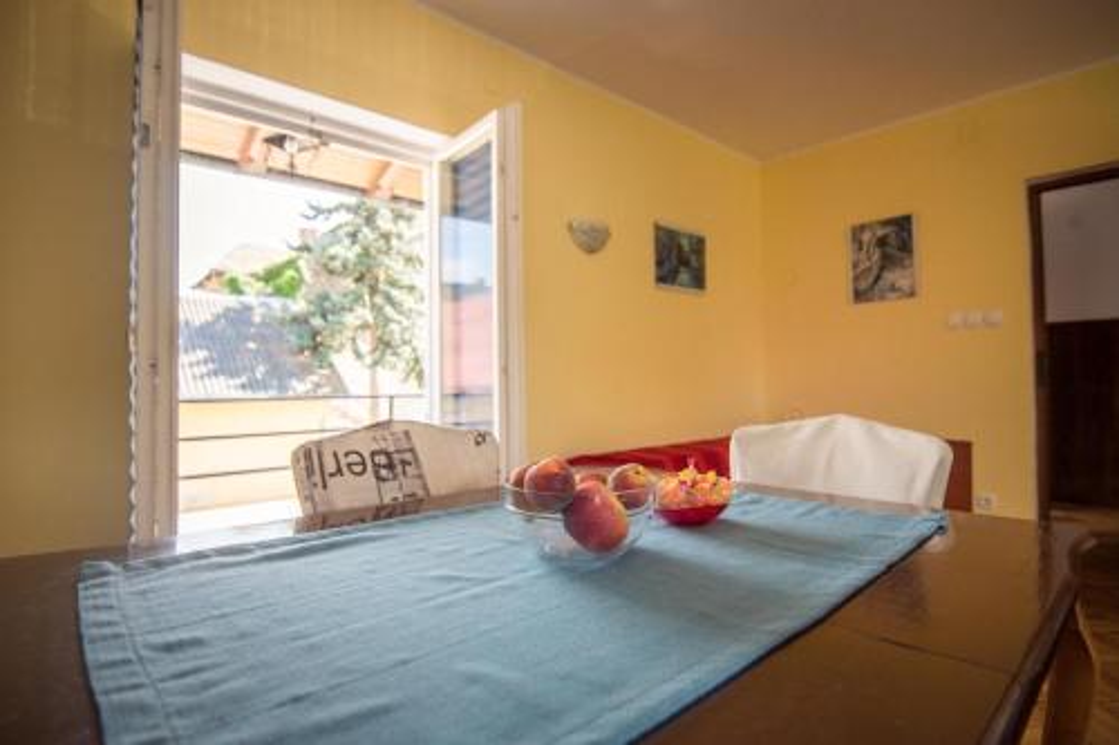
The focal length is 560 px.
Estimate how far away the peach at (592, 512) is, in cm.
77.0
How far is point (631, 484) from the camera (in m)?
0.871
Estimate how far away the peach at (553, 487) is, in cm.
80.4
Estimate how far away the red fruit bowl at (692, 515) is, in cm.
99.0
